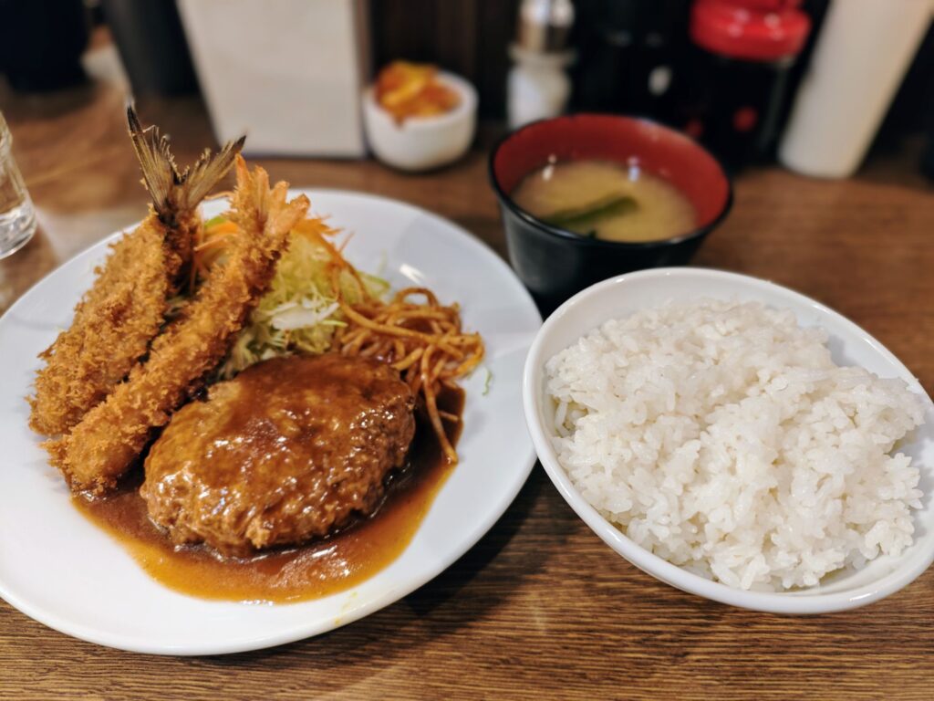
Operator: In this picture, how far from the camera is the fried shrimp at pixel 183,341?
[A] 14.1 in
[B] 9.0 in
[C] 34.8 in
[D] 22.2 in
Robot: [A] 14.1 in
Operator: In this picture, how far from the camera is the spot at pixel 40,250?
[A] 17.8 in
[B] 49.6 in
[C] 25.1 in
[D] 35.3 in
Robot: [A] 17.8 in
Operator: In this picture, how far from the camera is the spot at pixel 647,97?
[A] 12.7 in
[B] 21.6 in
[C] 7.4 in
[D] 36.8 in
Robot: [B] 21.6 in
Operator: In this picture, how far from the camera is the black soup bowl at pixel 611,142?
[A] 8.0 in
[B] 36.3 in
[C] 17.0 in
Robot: [C] 17.0 in
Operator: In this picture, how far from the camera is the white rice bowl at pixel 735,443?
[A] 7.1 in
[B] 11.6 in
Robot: [B] 11.6 in
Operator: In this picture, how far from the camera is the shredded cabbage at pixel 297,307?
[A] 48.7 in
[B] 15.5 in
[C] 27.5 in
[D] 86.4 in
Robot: [B] 15.5 in
